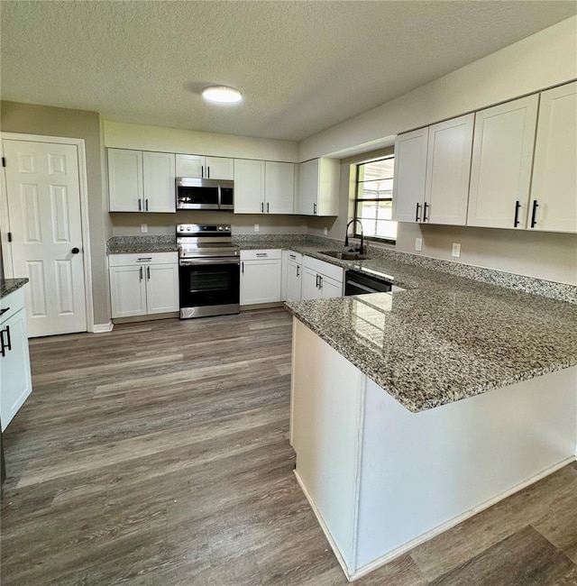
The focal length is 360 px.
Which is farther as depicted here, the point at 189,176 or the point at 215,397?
the point at 189,176

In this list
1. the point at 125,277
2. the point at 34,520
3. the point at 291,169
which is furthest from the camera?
the point at 291,169

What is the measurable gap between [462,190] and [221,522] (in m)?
2.48

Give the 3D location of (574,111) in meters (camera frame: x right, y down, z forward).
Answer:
(1.46, -0.93, 1.81)

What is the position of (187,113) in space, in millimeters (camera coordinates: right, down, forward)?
(-1056, -1872, 3705)

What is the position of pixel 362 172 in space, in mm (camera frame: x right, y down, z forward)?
(944, -1527, 4516)

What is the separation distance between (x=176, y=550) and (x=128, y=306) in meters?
3.26

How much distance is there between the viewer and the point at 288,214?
5.30m

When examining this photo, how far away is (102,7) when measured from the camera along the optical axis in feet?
6.03

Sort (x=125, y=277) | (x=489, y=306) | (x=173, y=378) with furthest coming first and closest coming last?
(x=125, y=277)
(x=173, y=378)
(x=489, y=306)

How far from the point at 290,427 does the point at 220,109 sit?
3.11m

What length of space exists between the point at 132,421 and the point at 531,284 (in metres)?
2.78

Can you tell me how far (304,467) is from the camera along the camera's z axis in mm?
1825

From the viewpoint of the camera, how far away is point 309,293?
4.39 metres

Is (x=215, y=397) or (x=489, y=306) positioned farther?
(x=215, y=397)

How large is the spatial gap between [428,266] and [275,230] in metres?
2.89

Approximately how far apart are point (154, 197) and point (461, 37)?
142 inches

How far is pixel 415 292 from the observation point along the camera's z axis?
2305 millimetres

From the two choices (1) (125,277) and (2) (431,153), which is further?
(1) (125,277)

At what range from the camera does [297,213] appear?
525 cm

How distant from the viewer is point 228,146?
4.72m

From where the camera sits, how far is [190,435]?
7.34ft

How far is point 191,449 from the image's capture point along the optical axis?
6.94 ft
